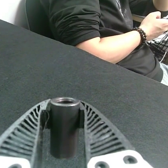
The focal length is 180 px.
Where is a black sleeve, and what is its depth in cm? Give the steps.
Location: (65, 129)
Opposite edges: (62, 158), (64, 97)
Apparent size = √((64 - 62)² + (158 - 97)²) = 61 px
Actual size ≈ 4.2 cm
Distance from the camera = focal length · actual size / apparent size = 180 · 4.2 / 61 = 12.4 cm
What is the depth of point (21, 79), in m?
0.321
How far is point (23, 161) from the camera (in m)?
0.073
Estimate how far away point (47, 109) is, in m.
0.122
